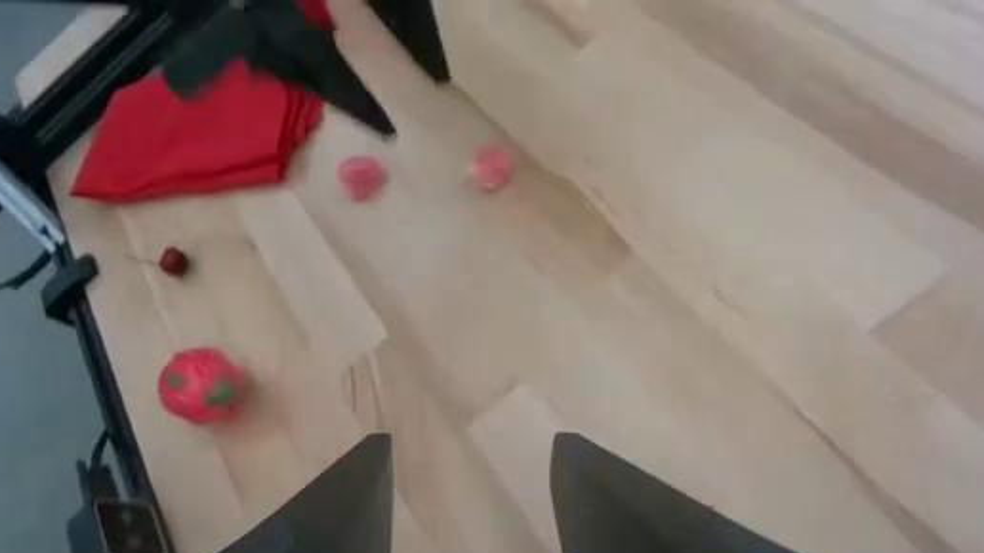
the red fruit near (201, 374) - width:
5.2cm
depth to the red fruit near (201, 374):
38.1cm
